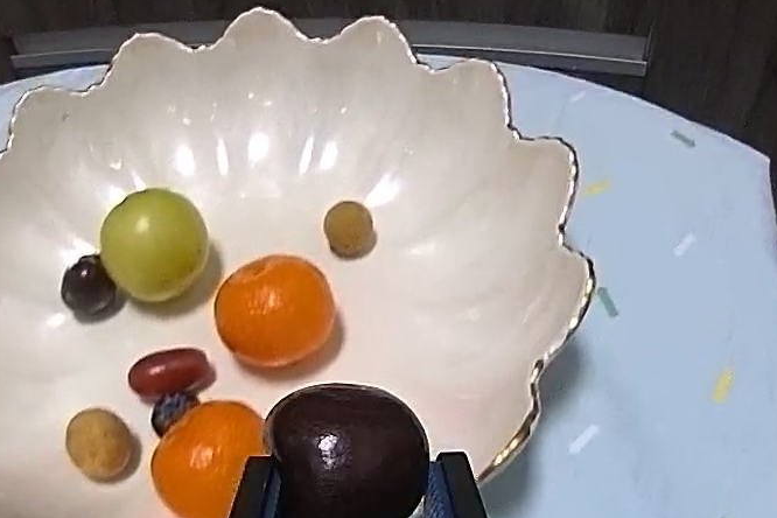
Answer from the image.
Operator: As the camera sees it, on which side, left or right, is the dark round fruit at pixel (345, 445) free to be touched without a sideways swipe also catching the green fruit at pixel (152, 239)?
Robot: Right
Operator: With pixel rows counted downward from the top edge, which has the larger row number, the green fruit at pixel (152, 239) or the dark round fruit at pixel (345, 445)?
Robot: The dark round fruit
Operator: Pulled directly away from the camera, would the dark round fruit at pixel (345, 445) lead the way ahead of the green fruit at pixel (152, 239)?
Robot: No
Operator: If a scanner read this picture from top to bottom, which of the dark round fruit at pixel (345, 445) or the green fruit at pixel (152, 239) would get scanned first?
Robot: The green fruit
Operator: With fake shallow focus locked on the nearest part of the scene, which of the dark round fruit at pixel (345, 445) or the green fruit at pixel (152, 239) would look softer?
Robot: The green fruit
Operator: If this photo were mirrored left-to-right, would the dark round fruit at pixel (345, 445) appear on the right or left of the green fruit at pixel (152, 239)?
Robot: Left
